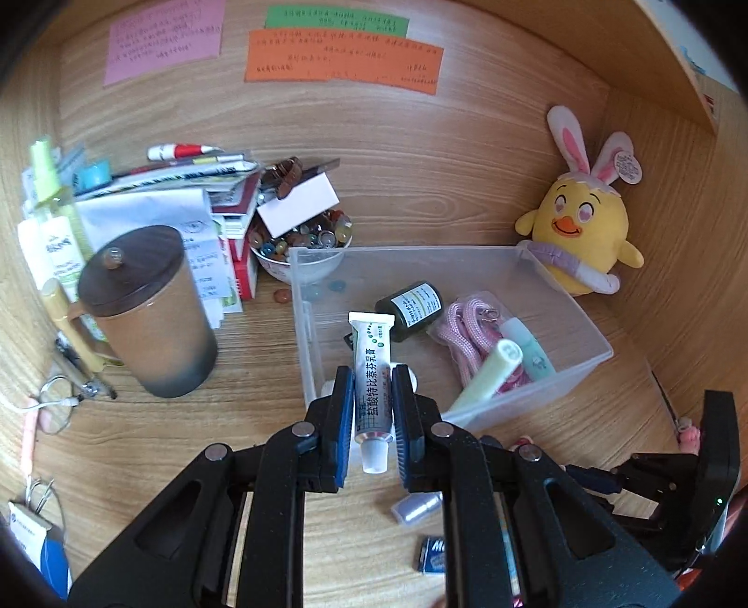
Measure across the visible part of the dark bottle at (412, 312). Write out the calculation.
Actual size ~ 3.9 cm
Edge pixels: (400, 290), (422, 329)
Size in pixels = sqrt((422 - 400)**2 + (329 - 290)**2) = 45 px
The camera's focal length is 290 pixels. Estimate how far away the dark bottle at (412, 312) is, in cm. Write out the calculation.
Distance from the camera = focal length * actual size / size in pixels = 290 * 3.9 / 45 = 25.1 cm
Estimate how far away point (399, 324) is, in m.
0.237
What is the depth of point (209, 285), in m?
0.235
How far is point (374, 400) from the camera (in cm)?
11.2
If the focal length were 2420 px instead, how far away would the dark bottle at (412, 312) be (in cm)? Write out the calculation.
Distance from the camera = focal length * actual size / size in pixels = 2420 * 3.9 / 45 = 209.7 cm
